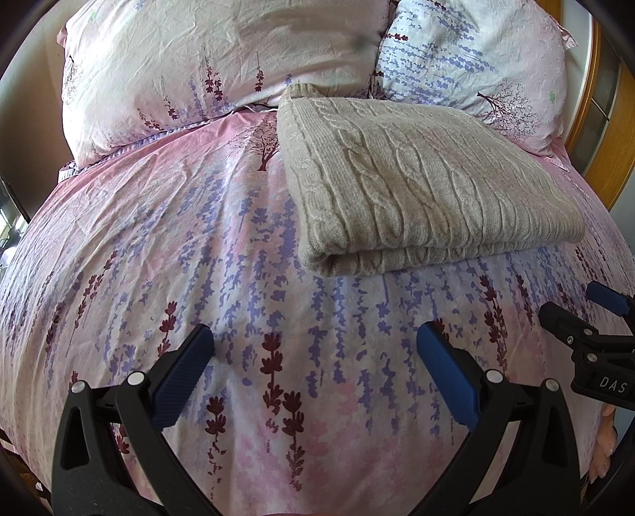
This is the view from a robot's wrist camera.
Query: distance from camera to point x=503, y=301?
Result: 121 millimetres
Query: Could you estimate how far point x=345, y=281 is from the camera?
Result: 130 millimetres
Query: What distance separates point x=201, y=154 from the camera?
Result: 226 millimetres
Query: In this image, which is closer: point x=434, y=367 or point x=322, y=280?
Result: Point x=434, y=367
